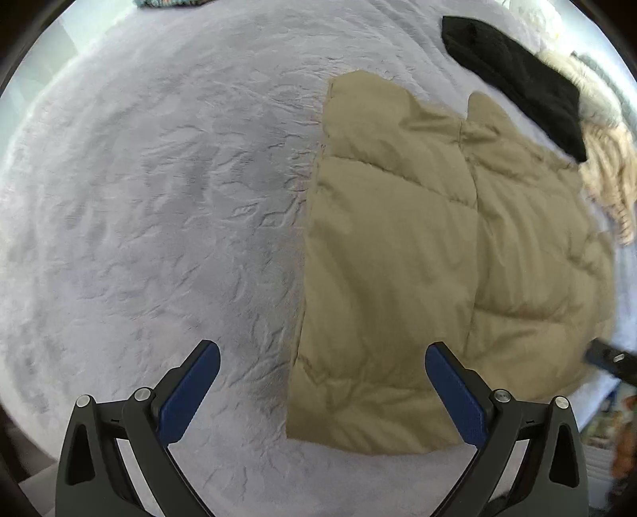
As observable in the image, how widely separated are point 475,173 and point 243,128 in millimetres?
185

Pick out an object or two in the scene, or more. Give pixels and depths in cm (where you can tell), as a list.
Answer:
- pale grey plush bed cover [159,199]: 15.6 cm
- black garment [518,80]
- cream striped cloth [609,175]
- jacket [438,259]: 12.5 cm

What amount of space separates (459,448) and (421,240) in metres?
0.176

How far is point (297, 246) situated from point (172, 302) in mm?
98

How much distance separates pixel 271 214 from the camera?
0.554 ft

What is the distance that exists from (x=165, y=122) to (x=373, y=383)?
25.9cm

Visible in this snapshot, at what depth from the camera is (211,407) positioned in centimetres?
13.5

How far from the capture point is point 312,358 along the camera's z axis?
0.386 ft

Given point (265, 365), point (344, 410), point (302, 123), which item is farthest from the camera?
point (302, 123)

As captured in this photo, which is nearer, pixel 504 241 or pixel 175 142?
pixel 504 241

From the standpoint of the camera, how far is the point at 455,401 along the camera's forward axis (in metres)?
0.072

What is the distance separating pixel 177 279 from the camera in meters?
0.151

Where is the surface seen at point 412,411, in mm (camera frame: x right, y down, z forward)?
(56, 85, 123)

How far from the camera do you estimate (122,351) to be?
0.135m

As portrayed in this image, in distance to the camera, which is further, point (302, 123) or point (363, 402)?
point (302, 123)

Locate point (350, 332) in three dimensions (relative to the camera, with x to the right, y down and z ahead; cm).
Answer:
(1.5, 3.1, 12.1)

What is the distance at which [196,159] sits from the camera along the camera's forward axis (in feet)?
0.541

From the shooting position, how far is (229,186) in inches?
6.58
